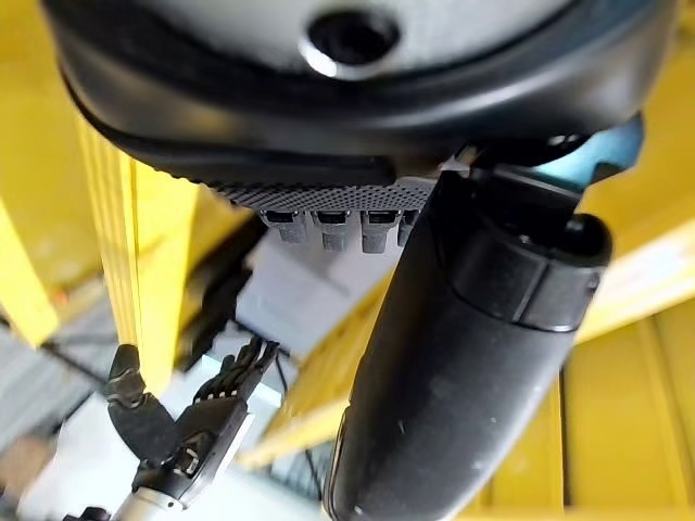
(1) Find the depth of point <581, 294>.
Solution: around 6.4 centimetres
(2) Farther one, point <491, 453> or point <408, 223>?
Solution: point <408, 223>
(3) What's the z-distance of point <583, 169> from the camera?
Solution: around 5.8 centimetres
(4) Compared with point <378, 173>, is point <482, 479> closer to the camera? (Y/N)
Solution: N
